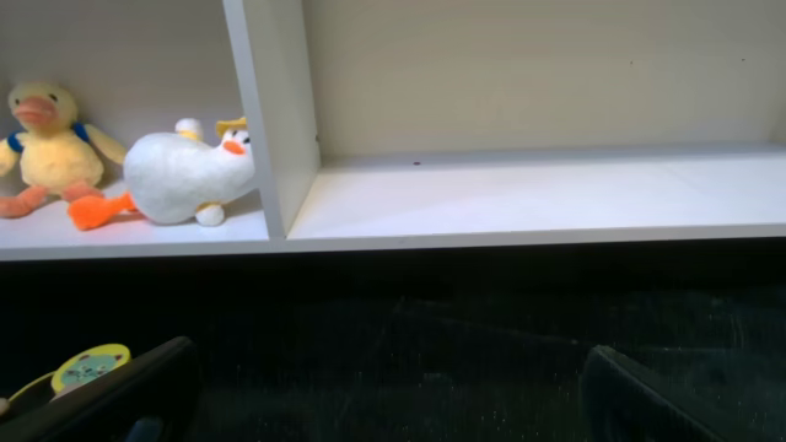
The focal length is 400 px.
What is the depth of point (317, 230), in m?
0.322
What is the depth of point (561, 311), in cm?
35.2
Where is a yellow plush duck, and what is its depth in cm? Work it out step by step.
Pixel: (62, 165)
Edges: (62, 89), (62, 197)
Size in pixels = 197 − 89 = 108 px
Real size ≈ 10.6 cm
Distance = focal length × real size ÷ size in pixels = 400 × 10.6 ÷ 108 = 39.3 cm
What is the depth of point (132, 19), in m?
0.384
